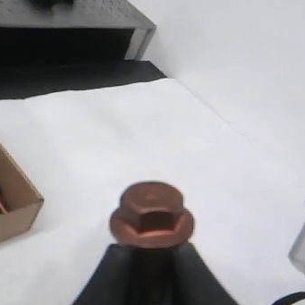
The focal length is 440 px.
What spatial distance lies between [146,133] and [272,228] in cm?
23.8

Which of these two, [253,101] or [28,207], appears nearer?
[28,207]

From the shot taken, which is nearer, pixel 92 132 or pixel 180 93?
pixel 92 132

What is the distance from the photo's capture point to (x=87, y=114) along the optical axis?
66.4 cm

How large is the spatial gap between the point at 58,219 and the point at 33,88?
25.2 cm

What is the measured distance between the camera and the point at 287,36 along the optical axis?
0.729 meters

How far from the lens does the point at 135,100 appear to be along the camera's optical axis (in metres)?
0.761

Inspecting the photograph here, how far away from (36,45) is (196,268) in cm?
65.2

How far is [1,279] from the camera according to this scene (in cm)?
40.5

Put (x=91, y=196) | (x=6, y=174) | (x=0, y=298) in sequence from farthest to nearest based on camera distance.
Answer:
(x=91, y=196), (x=6, y=174), (x=0, y=298)

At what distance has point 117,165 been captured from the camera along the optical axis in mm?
605

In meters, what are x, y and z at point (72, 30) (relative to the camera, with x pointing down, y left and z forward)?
(-0.201, 0.131, 0.725)

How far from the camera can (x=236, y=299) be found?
0.517m

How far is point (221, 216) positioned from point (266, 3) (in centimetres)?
36.8

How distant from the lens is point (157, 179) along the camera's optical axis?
0.622 metres

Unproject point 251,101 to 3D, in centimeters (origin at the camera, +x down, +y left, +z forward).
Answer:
(-9.2, -17.9, 80.0)

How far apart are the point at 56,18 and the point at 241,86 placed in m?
0.343

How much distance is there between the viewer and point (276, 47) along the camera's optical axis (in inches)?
29.37

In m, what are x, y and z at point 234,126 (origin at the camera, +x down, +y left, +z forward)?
(-0.049, -0.154, 0.828)

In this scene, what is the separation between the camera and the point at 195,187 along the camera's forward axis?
0.648 metres

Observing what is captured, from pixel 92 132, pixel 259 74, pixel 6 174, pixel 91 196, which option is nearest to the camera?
pixel 6 174

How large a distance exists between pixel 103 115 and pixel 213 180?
197mm

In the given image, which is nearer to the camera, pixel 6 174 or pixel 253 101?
pixel 6 174
